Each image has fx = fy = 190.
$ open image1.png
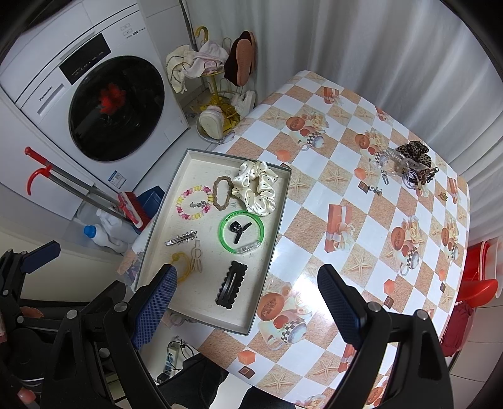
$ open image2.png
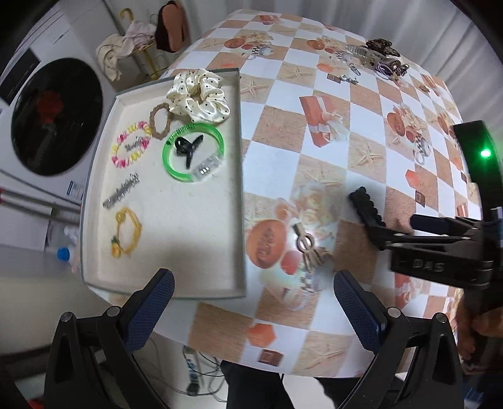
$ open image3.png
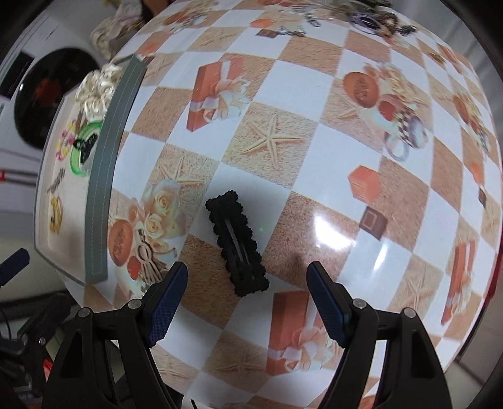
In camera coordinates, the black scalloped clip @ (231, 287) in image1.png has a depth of 31.0 cm.
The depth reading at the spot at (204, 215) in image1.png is 35.0 cm.
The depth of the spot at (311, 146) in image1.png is 39.7 cm.
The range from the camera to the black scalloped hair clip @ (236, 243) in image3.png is 14.9 cm.
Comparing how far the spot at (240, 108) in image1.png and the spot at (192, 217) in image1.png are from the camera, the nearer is the spot at (192, 217) in image1.png.
